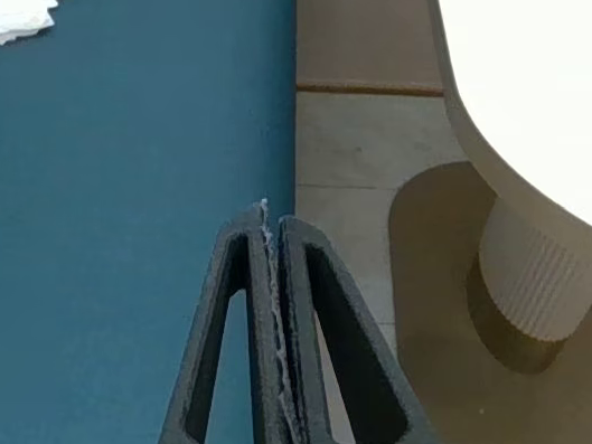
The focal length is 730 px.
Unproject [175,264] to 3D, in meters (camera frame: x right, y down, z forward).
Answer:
(-0.122, 0.041, 0.714)

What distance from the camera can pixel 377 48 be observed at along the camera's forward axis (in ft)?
5.542

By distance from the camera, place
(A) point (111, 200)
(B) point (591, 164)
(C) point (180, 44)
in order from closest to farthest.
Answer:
(B) point (591, 164), (A) point (111, 200), (C) point (180, 44)

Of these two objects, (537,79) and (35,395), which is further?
(35,395)

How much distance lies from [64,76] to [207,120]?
0.213 m

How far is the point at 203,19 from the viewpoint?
1.039m

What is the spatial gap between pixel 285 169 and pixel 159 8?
37.2cm

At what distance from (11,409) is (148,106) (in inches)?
17.00

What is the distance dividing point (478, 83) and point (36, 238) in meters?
0.481

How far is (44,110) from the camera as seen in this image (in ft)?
2.879

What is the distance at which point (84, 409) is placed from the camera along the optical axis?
594 millimetres

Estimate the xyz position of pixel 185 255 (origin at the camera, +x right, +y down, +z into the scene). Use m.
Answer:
(-0.113, 0.032, 0.722)

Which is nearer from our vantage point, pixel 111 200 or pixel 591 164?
pixel 591 164

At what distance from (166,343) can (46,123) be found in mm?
364

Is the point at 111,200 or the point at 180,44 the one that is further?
the point at 180,44

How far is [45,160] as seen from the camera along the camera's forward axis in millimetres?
813

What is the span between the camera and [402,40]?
167.4cm

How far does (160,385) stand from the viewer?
2.029 ft

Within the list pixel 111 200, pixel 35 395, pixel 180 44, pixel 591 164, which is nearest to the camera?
pixel 591 164

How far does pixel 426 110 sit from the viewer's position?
5.364 ft

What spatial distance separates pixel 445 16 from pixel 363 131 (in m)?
1.100

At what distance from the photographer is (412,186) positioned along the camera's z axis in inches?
57.87

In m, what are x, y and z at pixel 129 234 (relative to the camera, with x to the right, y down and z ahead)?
(-0.174, 0.011, 0.737)
